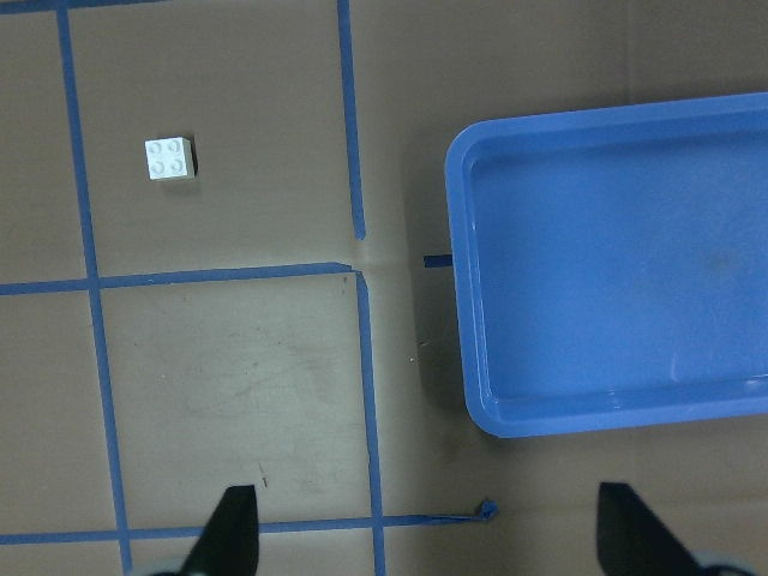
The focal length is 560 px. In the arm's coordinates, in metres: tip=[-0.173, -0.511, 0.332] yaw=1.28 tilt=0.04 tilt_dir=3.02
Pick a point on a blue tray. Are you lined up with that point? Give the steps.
Blue tray: at (609, 228)
Going straight down, the gripper lands at: (407, 327)
Gap right in the picture ≈ 0.177 m
Gap up in the picture ≈ 0.084 m
Picture right, in the arm's axes = (cos(yaw), sin(yaw)) = (cos(1.28), sin(1.28)) = (0.287, 0.958)
Picture up, in the arm's axes = (-sin(yaw), cos(yaw)) = (-0.958, 0.287)
Move = gap right × picture right + gap up × picture up = 0.177 × (0.287, 0.958) + 0.084 × (-0.958, 0.287) = (-0.030, 0.194) m
New position = tip + move = (-0.173, -0.511) + (-0.030, 0.194) = (-0.203, -0.317) m
Length of the move = √((-0.030)² + 0.194²) = 0.196 m
Lined up (within 0.02 m)? 0.196 ≥ 0.02, so no
